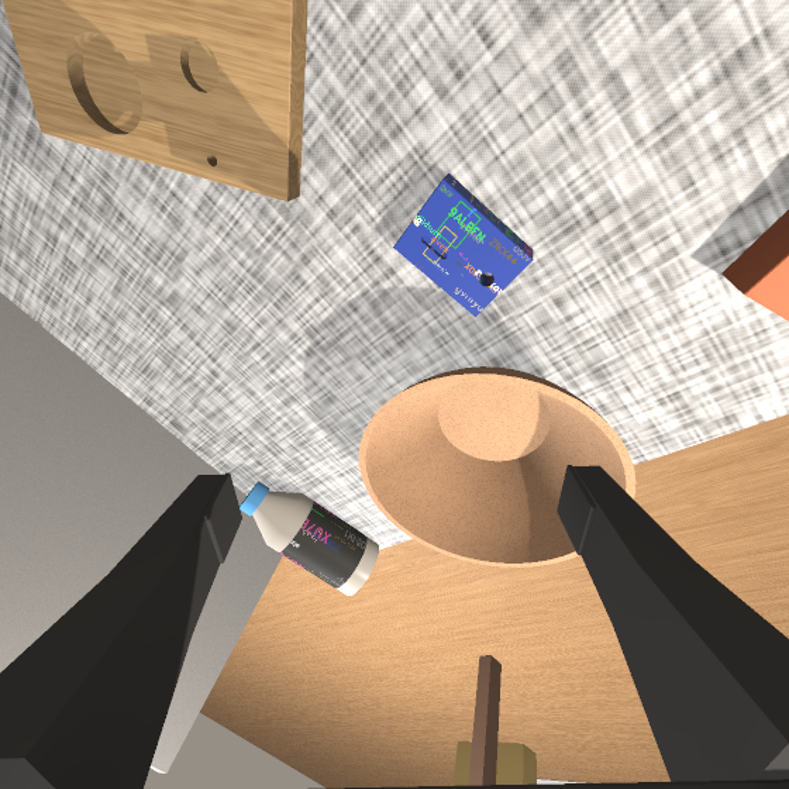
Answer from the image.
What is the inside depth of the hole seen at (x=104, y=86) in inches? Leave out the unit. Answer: 0.4
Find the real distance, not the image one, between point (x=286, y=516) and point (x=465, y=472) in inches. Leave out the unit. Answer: 6.7
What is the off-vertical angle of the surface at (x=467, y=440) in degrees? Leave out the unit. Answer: 90
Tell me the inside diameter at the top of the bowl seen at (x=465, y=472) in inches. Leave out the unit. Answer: 6.0
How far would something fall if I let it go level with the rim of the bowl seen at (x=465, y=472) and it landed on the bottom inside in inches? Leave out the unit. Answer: 2.5
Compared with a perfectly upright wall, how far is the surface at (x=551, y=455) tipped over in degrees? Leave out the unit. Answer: 34
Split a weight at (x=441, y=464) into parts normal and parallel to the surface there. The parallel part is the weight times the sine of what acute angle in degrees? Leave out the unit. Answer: 56
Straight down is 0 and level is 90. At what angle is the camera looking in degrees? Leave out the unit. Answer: 38
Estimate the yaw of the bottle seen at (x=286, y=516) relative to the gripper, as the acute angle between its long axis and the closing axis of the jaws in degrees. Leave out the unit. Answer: 37
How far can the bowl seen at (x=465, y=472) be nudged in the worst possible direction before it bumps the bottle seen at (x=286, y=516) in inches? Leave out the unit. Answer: 4.4
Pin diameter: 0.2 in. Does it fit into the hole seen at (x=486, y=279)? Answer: Yes.
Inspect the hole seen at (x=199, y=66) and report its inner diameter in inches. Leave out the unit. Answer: 0.8
